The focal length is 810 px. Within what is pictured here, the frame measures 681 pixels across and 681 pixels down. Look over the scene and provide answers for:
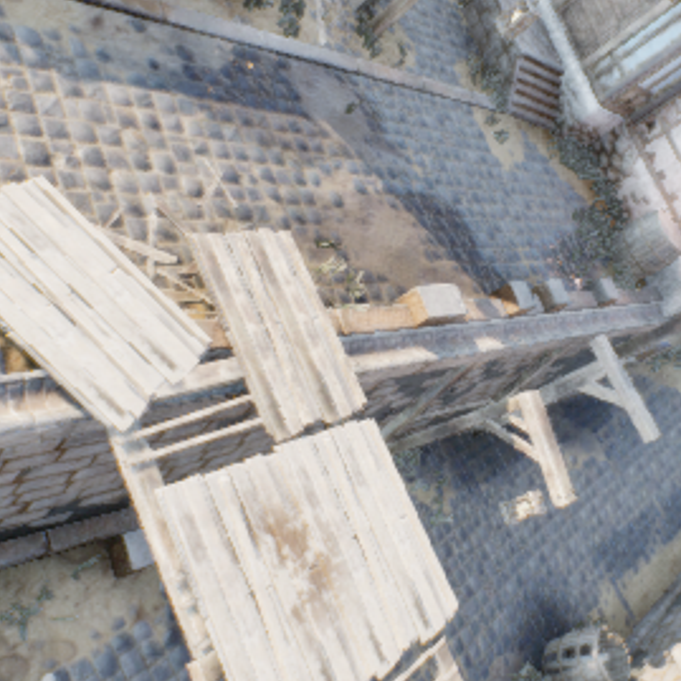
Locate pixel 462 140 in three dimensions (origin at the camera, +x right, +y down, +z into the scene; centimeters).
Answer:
(195, -316, 1234)

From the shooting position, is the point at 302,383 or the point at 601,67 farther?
the point at 601,67

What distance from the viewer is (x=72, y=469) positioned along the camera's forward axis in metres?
7.95

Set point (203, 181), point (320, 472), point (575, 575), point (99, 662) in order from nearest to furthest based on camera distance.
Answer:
point (320, 472), point (203, 181), point (99, 662), point (575, 575)

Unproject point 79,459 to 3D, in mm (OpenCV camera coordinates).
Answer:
(-2272, 1034, 7828)

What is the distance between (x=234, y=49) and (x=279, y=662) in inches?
264

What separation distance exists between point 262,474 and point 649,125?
37.4 feet

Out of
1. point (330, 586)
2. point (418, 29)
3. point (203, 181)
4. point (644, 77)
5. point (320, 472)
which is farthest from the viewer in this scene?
point (644, 77)

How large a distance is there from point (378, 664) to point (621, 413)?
1211 cm

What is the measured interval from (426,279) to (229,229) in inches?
113

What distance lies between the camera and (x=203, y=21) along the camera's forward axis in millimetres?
9345

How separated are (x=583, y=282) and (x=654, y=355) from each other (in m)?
5.67

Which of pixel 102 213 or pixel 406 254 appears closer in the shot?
pixel 102 213

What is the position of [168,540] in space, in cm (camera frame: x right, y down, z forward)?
(-121, 145, 635)

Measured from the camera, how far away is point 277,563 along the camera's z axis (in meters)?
6.69

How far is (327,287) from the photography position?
8.88 m

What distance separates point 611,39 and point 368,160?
22.0 feet

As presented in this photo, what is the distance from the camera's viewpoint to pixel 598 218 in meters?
14.1

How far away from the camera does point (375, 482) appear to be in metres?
7.74

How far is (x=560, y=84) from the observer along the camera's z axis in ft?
48.1

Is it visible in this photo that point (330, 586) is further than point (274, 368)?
No

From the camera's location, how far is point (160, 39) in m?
8.84

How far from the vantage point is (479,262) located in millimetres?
11141
